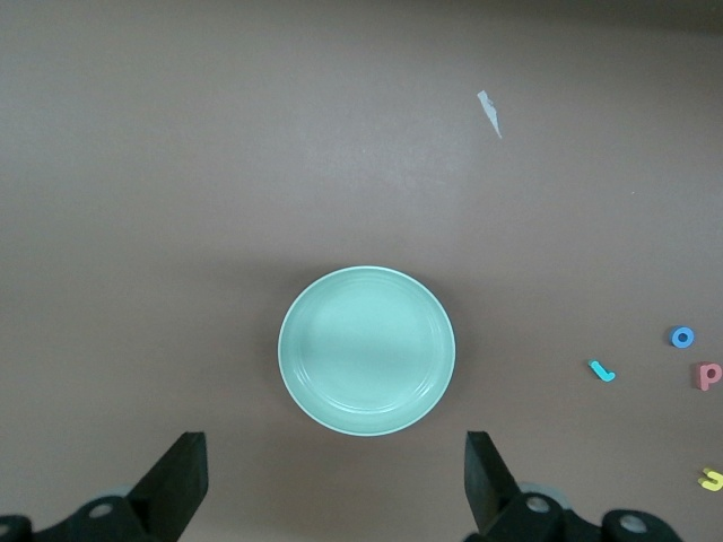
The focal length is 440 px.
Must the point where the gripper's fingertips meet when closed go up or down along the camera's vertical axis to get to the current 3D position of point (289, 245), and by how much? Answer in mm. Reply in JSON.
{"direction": "up", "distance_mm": 97}

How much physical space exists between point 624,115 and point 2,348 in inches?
30.07

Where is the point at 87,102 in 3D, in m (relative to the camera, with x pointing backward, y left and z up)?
(-0.476, 0.304, 0.191)

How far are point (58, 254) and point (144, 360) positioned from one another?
0.157m

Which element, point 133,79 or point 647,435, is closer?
point 133,79

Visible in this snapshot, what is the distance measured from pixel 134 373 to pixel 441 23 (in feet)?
1.736

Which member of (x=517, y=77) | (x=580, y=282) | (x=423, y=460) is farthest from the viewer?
(x=423, y=460)

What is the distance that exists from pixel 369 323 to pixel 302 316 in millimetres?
78

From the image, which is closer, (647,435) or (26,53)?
(26,53)

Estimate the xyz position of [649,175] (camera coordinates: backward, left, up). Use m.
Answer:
(-0.482, -0.316, 0.112)

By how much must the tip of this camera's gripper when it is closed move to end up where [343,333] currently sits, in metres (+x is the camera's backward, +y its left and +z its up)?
(-0.345, 0.014, -0.005)

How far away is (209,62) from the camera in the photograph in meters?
0.469

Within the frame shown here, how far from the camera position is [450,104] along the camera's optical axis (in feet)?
1.552

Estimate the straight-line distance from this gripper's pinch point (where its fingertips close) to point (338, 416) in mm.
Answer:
364

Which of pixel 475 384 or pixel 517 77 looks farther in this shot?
pixel 475 384

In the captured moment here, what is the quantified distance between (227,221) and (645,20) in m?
0.498

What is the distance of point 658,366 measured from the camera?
516mm

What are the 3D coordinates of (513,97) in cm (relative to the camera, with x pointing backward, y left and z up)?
(-47.1, -16.1, 19.3)

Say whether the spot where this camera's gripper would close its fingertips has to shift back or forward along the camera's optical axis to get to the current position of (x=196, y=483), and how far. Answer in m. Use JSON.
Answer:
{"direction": "back", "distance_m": 0.023}

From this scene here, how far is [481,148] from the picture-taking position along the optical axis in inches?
18.89

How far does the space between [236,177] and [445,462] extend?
420mm

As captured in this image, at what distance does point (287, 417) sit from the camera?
53.0 centimetres

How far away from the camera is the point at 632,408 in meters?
0.524

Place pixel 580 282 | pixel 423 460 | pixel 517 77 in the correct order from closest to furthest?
1. pixel 517 77
2. pixel 580 282
3. pixel 423 460

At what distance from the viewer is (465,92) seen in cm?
47.1

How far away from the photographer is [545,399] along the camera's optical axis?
52.4 cm

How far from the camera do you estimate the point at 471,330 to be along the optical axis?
512 mm
